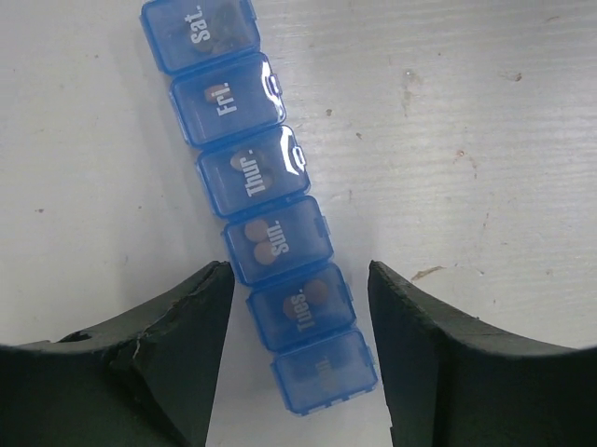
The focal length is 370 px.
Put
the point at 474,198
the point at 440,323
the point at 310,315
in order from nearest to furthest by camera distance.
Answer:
the point at 440,323, the point at 310,315, the point at 474,198

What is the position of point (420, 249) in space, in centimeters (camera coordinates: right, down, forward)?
(5.6, 1.0, 16.8)

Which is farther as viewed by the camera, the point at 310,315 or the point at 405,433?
the point at 310,315

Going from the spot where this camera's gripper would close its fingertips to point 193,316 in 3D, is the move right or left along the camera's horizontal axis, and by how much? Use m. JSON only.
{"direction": "left", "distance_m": 0.029}

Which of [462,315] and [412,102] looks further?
[412,102]

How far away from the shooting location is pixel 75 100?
0.499 ft

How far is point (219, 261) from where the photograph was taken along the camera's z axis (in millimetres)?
163

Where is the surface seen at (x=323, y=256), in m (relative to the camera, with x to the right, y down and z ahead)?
(0.010, 0.012, 0.145)

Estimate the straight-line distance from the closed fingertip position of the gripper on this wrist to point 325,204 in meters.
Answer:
0.034

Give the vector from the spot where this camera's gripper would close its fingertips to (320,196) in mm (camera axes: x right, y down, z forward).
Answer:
(9, -32, 13)

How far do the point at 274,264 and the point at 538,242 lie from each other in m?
0.126

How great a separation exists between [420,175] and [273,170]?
0.069m

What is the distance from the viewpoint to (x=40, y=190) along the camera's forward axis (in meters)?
0.155

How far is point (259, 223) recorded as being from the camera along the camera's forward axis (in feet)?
0.465

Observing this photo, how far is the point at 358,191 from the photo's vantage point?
0.164 metres

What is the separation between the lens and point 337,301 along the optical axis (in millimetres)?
147

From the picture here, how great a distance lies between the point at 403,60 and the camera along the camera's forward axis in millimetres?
160

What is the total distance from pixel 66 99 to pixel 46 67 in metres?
0.015

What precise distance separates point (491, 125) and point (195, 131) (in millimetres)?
130

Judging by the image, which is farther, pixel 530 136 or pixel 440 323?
pixel 530 136

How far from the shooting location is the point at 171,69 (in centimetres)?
13.3

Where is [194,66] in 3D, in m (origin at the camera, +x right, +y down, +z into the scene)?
(-0.038, -0.059, 0.133)

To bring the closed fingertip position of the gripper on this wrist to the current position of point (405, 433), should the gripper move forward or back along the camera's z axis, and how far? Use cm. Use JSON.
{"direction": "back", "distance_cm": 5.1}

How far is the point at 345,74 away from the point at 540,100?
9.1 centimetres

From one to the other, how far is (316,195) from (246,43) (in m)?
0.067

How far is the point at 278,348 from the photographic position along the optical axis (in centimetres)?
14.7

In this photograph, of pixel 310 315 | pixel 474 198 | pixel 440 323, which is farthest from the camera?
pixel 474 198
